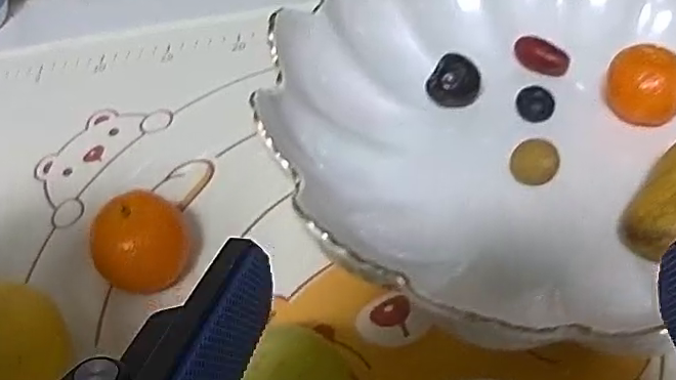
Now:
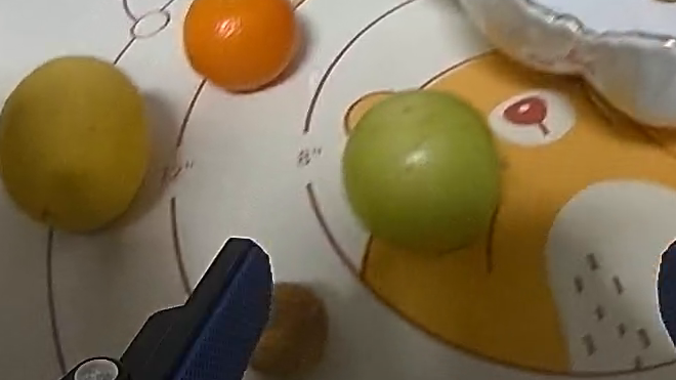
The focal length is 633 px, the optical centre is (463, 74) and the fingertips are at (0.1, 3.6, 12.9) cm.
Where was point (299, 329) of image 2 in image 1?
out of view
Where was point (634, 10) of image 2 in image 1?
[499, 199]
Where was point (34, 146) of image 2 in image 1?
out of view
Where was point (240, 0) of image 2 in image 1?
[133, 221]
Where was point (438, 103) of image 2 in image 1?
[296, 334]
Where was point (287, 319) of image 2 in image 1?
out of view
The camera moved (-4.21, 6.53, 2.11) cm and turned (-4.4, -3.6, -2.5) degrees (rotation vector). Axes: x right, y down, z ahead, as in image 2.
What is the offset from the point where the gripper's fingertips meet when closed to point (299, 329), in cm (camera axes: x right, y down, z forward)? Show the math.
Same point in image 1: out of view, so can't triangulate
Estimated depth ~ 15.1 cm
Right of the camera ~ -4.2 cm
Down from the camera ~ 6.6 cm
Offset = (right, down, depth) - fingertips = (-4.2, 6.6, 15.1) - (0.1, 3.6, 12.9) = (-4.3, 3.0, 2.2) cm
Between the fingers? no
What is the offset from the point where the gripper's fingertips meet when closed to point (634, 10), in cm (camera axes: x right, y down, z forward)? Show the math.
Same point in image 1: (499, 199)
Lens distortion: small
With the camera's turn undone = (499, 199) rotated by (4.4, 3.6, 2.5) degrees = (534, 152)
Parallax in y = 152 - 10 = 142 px
Pixels from centre = 152 - 74 = 78 px
Depth = (focal length * move down - pixels from centre * move ahead) / parallax = (633 * 6.53 - 78 * 2.11) / 142 = (4133.49 - 164.58) / 142 = 3968.91 / 142 = 28.0 cm
Right of the camera ~ 7.8 cm
Down from the camera ~ -2.9 cm
Offset = (right, down, depth) - fingertips = (7.8, -2.9, 28.0) - (0.1, 3.6, 12.9) = (7.7, -6.5, 15.1) cm
Between the fingers? no
